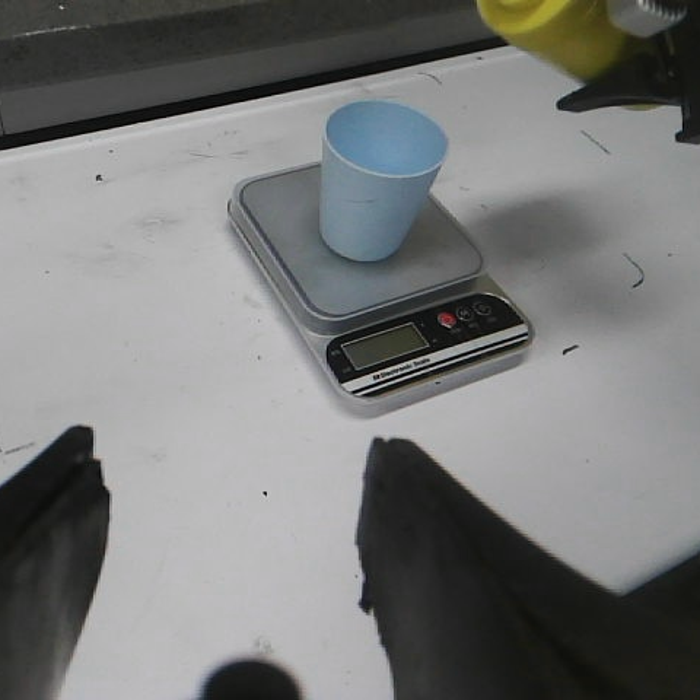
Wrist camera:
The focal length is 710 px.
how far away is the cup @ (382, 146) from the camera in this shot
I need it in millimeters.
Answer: 465
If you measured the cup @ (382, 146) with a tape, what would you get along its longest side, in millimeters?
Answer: 102
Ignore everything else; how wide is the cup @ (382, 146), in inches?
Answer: 2.7
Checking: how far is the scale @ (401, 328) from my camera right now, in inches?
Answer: 18.2
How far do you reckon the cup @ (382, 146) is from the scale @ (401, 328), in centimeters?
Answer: 11.9
